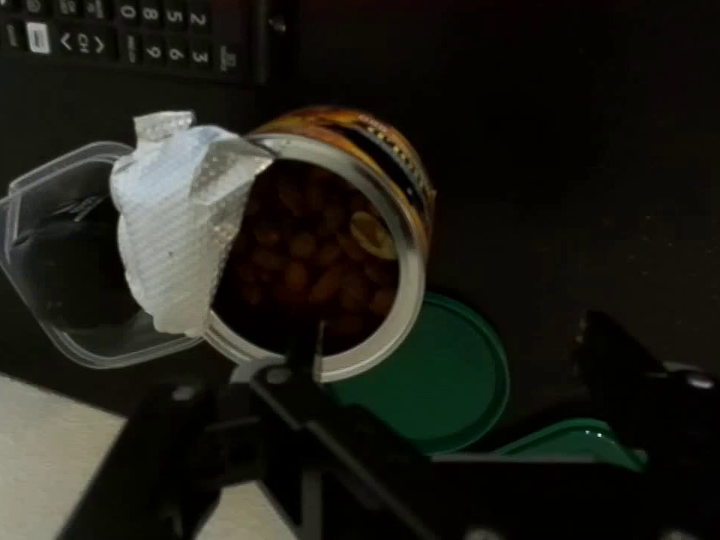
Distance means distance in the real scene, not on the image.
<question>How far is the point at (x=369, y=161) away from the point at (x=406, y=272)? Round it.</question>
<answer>4 centimetres.</answer>
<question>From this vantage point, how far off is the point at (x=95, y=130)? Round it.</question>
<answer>23 centimetres.</answer>
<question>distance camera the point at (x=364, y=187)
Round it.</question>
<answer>16 centimetres.</answer>
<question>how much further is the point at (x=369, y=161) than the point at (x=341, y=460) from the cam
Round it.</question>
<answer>7 centimetres.</answer>
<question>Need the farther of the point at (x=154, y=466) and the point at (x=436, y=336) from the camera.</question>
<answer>The point at (x=436, y=336).</answer>
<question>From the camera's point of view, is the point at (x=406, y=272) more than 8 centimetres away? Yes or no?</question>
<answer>Yes.</answer>
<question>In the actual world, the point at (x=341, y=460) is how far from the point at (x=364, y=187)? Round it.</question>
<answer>9 centimetres.</answer>
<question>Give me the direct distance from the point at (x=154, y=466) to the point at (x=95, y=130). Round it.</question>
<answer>18 centimetres.</answer>
